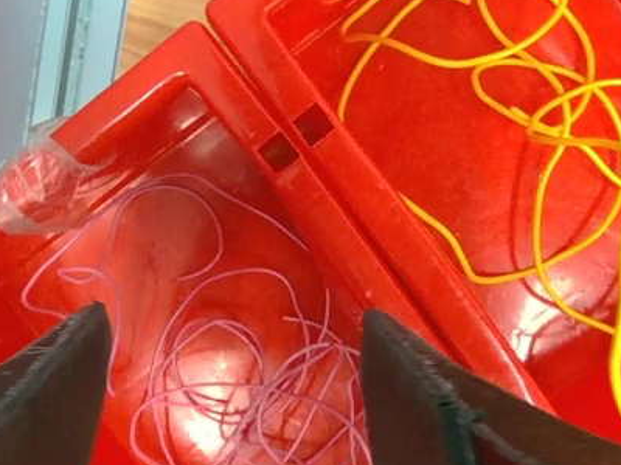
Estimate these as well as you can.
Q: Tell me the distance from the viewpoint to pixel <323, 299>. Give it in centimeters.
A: Looks like 22.8 centimeters.
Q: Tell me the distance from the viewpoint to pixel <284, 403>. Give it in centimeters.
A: Looks like 23.0 centimeters.
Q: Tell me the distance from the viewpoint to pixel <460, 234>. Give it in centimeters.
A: Looks like 22.5 centimeters.
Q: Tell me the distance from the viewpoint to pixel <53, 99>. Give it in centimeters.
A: Looks like 26.0 centimeters.
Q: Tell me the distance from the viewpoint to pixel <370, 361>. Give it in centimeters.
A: Looks like 13.6 centimeters.
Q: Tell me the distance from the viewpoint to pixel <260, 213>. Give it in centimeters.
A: Looks like 22.5 centimeters.
